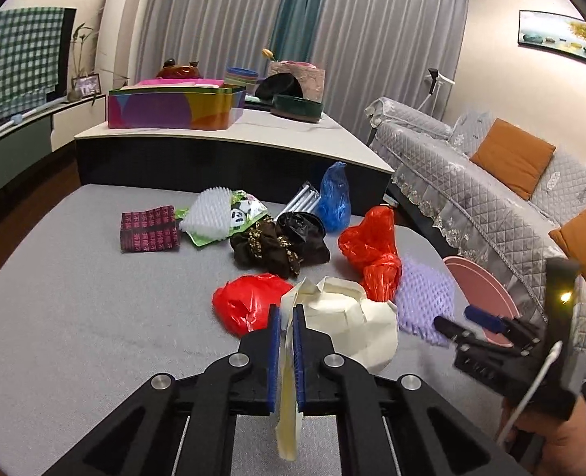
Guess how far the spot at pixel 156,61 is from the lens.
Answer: The spot at pixel 156,61 lies at roughly 1528 mm from the camera.
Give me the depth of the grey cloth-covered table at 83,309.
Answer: The grey cloth-covered table at 83,309 sits 177 mm from the camera.
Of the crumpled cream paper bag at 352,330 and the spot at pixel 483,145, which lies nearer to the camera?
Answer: Weighing the crumpled cream paper bag at 352,330 against the spot at pixel 483,145 for camera distance, the nearer is the crumpled cream paper bag at 352,330.
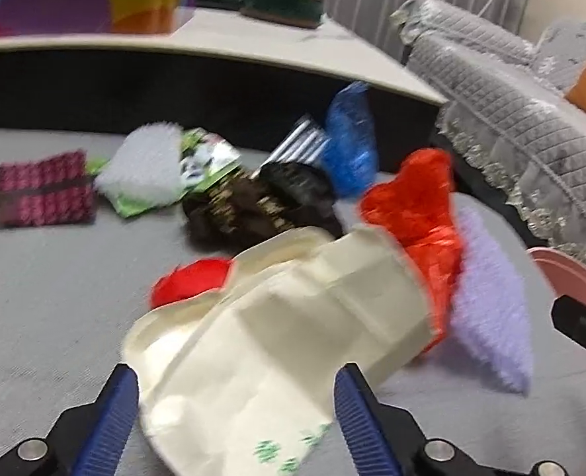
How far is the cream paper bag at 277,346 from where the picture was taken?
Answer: The cream paper bag at 277,346 has a depth from the camera of 189 mm.
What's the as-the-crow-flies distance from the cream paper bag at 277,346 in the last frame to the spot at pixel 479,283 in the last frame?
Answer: The distance of the cream paper bag at 277,346 in the last frame from the spot at pixel 479,283 in the last frame is about 145 mm.
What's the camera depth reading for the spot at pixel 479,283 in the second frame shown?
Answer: The estimated depth of the spot at pixel 479,283 in the second frame shown from the camera is 248 mm.
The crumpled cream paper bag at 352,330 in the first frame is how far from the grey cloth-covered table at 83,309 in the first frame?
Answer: A string stretched from the grey cloth-covered table at 83,309 in the first frame to the crumpled cream paper bag at 352,330 in the first frame would measure 254 mm.
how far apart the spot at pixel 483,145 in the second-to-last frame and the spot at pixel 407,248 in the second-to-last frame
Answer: The vector from the spot at pixel 483,145 in the second-to-last frame to the spot at pixel 407,248 in the second-to-last frame has a length of 1405 mm.
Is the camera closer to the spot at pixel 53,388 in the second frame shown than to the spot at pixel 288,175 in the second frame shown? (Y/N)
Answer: Y
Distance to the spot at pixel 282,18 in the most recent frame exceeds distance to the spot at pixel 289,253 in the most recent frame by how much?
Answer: The spot at pixel 282,18 in the most recent frame is farther from the camera than the spot at pixel 289,253 in the most recent frame by 409 mm.
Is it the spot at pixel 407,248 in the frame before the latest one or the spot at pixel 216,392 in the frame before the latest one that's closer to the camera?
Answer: Between the spot at pixel 407,248 in the frame before the latest one and the spot at pixel 216,392 in the frame before the latest one, the one more in the foreground is the spot at pixel 216,392 in the frame before the latest one.
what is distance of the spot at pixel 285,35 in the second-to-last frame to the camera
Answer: Seen from the camera, the spot at pixel 285,35 in the second-to-last frame lies at a depth of 1519 mm.
